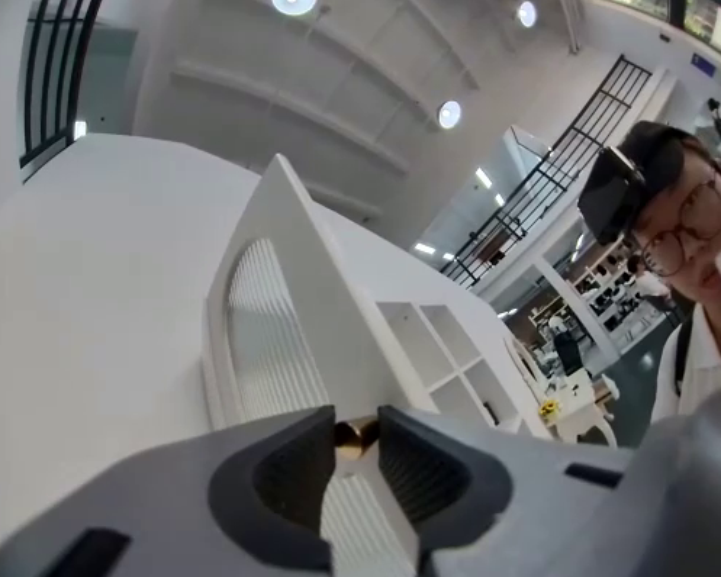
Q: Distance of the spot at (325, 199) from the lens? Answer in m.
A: Estimated at 5.256 meters.
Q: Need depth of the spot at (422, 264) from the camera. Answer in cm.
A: Roughly 216.0 centimeters from the viewpoint.
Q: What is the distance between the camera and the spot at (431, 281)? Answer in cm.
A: 193.4 centimeters or so.
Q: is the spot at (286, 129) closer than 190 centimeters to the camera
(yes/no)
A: no
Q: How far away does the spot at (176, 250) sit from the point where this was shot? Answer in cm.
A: About 68.5 centimeters.
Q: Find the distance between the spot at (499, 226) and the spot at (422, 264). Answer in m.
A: Roughly 3.707 meters in a straight line.
